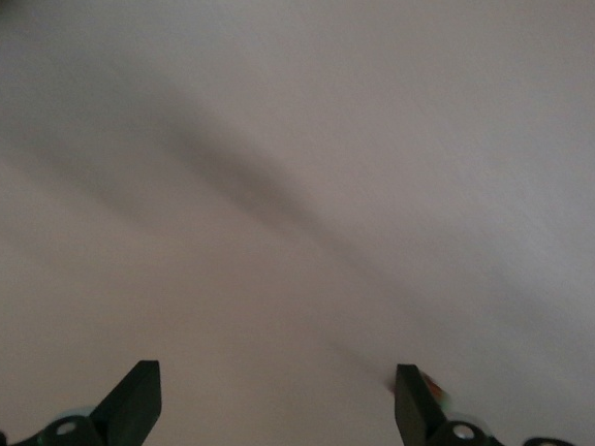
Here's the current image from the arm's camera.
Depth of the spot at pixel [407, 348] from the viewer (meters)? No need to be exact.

About 0.31 m.

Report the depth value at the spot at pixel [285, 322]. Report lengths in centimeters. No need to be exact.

About 31 cm.

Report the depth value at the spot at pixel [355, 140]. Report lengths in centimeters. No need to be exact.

About 27 cm.

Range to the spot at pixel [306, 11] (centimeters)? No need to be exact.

About 25 cm.

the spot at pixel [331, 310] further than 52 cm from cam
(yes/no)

No.

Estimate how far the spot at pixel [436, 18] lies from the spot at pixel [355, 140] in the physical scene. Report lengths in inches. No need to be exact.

About 3 in.

